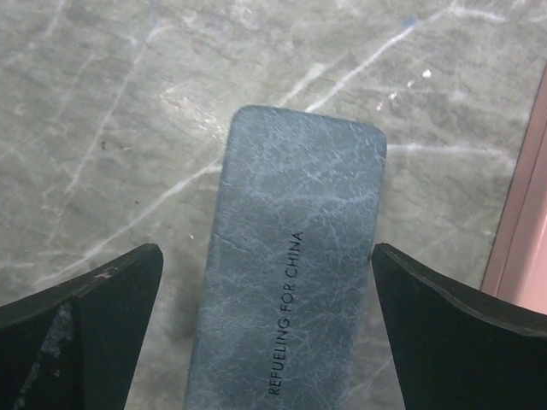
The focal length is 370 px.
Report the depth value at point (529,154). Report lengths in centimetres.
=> About 17.6 centimetres.
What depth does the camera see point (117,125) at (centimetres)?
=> About 18.6 centimetres.
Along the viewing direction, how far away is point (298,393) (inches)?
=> About 5.9 inches.
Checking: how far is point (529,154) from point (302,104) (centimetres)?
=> About 11.2 centimetres.
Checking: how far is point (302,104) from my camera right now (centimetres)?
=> About 18.6 centimetres.
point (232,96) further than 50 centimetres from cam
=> No.
